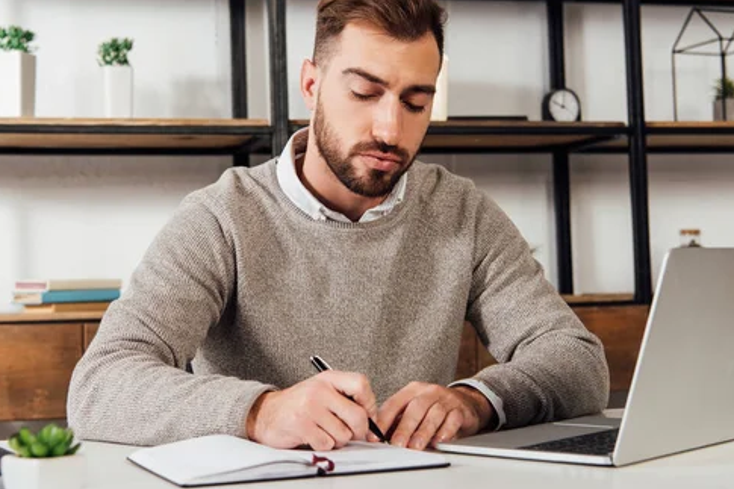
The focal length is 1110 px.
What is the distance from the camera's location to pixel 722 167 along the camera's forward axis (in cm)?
327

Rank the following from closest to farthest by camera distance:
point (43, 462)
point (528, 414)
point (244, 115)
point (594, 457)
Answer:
point (43, 462) < point (594, 457) < point (528, 414) < point (244, 115)

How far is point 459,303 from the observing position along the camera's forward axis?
5.75 feet

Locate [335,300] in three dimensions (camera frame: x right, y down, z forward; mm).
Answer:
(-48, 84, 1667)

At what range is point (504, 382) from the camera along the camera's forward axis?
4.69ft

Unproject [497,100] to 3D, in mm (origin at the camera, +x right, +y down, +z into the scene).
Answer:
(361, -399, 3083)

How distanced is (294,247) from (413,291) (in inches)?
8.1

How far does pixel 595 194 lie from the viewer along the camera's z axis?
3152 millimetres

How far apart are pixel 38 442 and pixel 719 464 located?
649 millimetres

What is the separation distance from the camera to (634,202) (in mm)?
2802

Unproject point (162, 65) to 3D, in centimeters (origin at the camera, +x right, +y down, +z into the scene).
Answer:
(-53, -46, 285)

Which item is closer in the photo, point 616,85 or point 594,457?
point 594,457

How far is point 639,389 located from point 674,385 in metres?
0.07

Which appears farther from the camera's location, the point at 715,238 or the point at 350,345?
the point at 715,238

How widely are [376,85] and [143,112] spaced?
1351 millimetres

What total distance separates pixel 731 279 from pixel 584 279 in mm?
2039

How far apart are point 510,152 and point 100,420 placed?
199cm

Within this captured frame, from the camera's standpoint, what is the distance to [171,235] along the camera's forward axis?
1.59 metres

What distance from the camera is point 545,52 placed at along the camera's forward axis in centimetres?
312

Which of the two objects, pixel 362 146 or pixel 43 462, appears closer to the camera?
pixel 43 462

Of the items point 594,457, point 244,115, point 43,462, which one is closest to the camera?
point 43,462

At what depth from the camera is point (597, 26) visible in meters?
3.17

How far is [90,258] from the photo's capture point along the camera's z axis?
2.80 m
